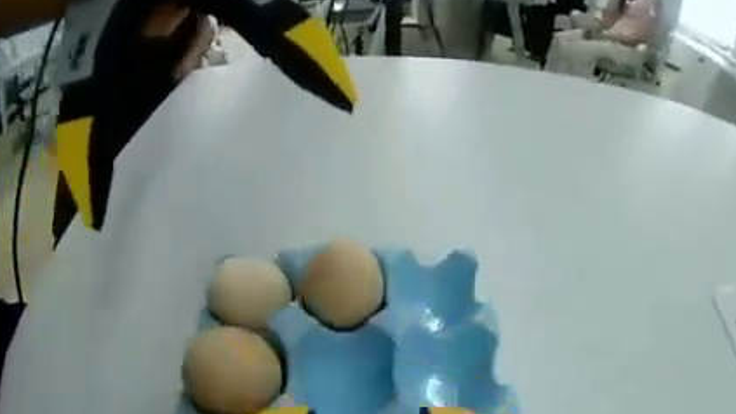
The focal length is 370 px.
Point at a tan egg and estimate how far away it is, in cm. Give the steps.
Position in the image: (341, 279)
Opposite edges: (314, 255), (373, 314)
Apparent size = √((373 - 314)² + (314 - 255)²) = 83 px
Real size ≈ 4.0 cm
Distance = focal length × real size / apparent size = 370 × 4.0 / 83 = 17.8 cm
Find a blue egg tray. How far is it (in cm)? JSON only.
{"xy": [423, 352], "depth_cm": 16.3}
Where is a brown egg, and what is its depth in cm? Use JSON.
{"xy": [230, 369], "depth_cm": 12.8}
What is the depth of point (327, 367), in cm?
15.6
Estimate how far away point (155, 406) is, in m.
0.160
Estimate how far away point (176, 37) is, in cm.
17.0
